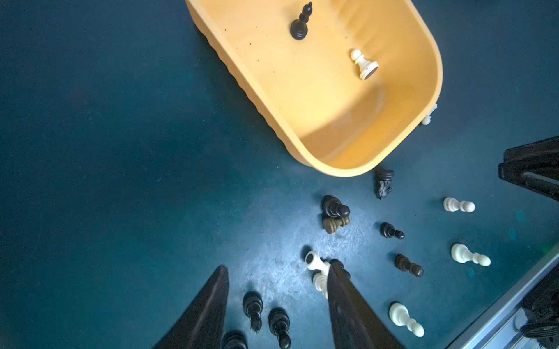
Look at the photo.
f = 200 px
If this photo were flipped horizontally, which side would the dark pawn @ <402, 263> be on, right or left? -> Left.
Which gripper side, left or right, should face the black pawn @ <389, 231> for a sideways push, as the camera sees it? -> Right.
